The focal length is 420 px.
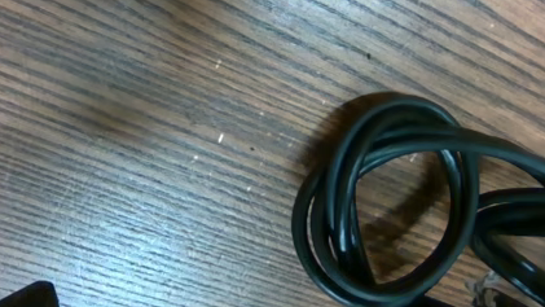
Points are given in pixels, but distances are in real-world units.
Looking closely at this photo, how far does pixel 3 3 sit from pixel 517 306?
14.3 centimetres

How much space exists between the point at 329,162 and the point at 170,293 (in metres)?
0.074

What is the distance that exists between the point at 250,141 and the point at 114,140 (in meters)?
0.042

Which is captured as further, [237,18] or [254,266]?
[254,266]

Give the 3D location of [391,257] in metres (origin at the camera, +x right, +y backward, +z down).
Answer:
(0.044, -0.156, 0.038)

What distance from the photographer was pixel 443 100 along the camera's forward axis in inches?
5.41

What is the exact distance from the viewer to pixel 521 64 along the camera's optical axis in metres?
0.136

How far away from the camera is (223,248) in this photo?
0.146 meters

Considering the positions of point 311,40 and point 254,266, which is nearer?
point 311,40

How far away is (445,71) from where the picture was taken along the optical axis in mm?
134

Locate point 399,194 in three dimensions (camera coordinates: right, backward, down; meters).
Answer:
(0.044, -0.147, 0.015)

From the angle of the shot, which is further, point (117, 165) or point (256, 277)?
point (256, 277)

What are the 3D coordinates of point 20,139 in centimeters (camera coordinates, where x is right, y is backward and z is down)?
(-7.6, -12.5, -0.4)

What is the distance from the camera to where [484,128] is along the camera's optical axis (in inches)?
5.61

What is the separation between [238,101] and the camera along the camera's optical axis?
130mm

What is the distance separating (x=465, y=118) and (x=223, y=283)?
10.1 centimetres

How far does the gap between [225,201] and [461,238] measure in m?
0.076

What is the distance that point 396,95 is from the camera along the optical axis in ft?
0.442

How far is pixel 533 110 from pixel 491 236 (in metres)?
0.045

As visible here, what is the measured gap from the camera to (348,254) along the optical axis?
12.9 cm

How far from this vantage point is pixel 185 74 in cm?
12.5
